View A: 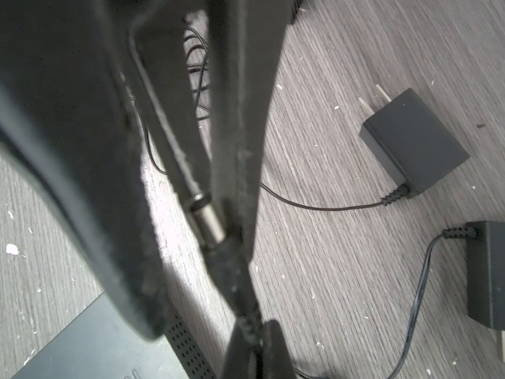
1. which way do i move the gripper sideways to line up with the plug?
Right
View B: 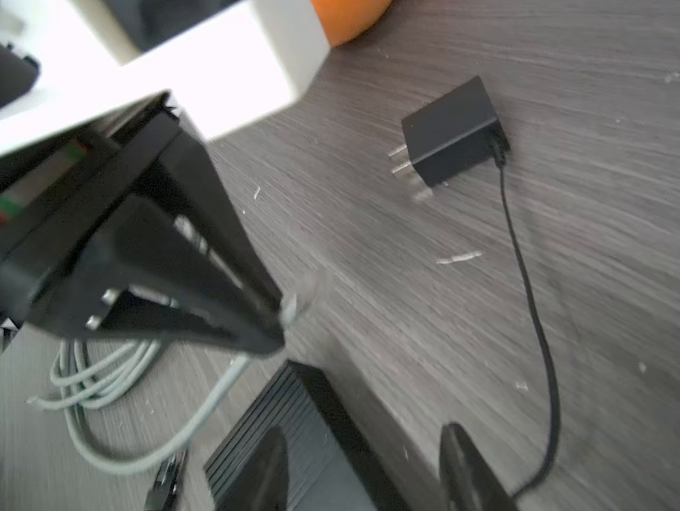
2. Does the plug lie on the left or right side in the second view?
Right
